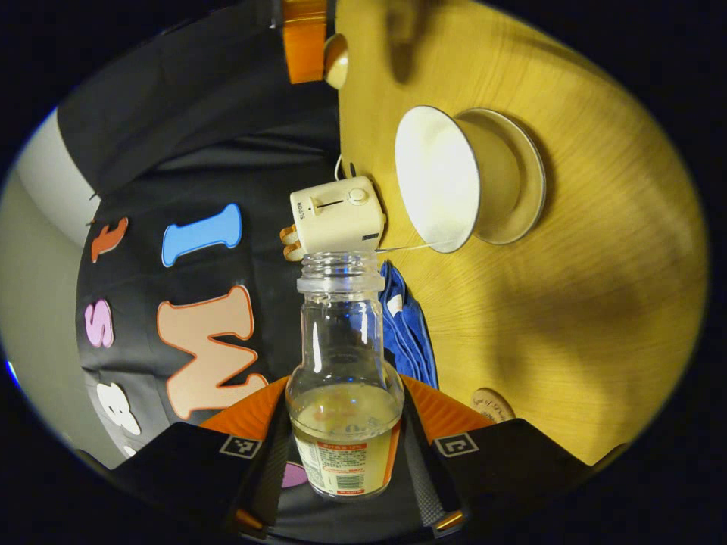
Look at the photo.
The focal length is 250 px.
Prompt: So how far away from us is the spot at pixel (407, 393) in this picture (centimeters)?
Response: 11.0

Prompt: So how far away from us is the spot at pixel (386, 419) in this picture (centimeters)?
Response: 9.0

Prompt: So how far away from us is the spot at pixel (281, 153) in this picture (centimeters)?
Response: 60.0

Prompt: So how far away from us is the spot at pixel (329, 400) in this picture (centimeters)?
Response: 9.0

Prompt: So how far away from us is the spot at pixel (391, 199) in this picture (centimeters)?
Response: 37.2

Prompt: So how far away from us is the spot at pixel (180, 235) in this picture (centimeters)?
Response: 52.3

